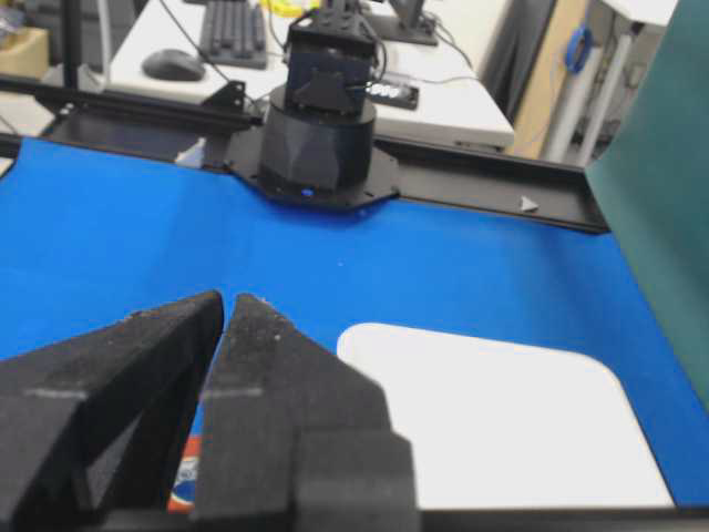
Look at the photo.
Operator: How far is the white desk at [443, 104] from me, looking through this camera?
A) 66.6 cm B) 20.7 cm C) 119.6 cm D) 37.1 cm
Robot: C
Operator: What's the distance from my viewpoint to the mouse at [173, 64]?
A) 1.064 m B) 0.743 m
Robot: A
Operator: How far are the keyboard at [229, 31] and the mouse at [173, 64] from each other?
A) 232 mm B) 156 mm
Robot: A
